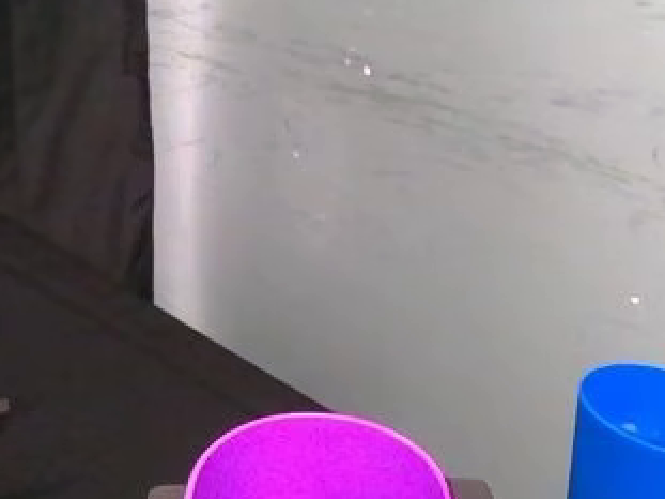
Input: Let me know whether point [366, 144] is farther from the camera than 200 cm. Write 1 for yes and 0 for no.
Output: 0
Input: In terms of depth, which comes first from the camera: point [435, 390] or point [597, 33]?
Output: point [597, 33]
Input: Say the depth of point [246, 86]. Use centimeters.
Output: 98.9
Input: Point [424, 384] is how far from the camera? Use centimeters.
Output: 92.0
